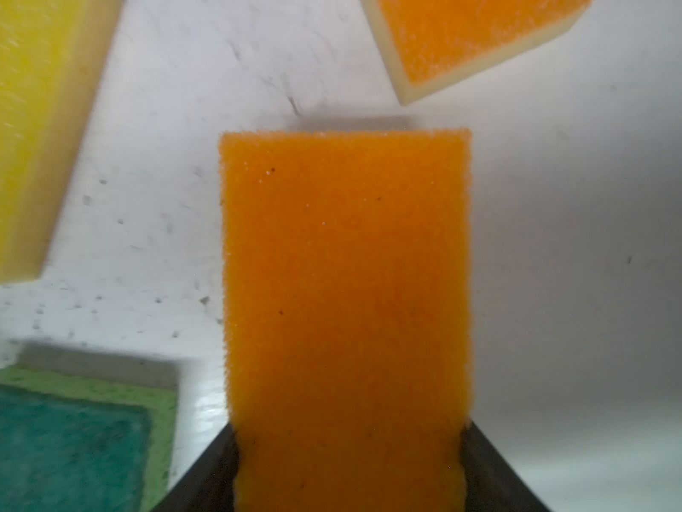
Of the pair pixel [148, 137] and pixel [296, 479], the one farther out is pixel [148, 137].
The camera is separated from pixel [608, 466] by 11.1 cm.
Looking at pixel [343, 57] and pixel [388, 213], the camera sits closer to pixel [388, 213].
The camera sees pixel [44, 436] at a depth of 10.1 cm.
Judging by eye, pixel [515, 234] is 11.0 cm from the camera.
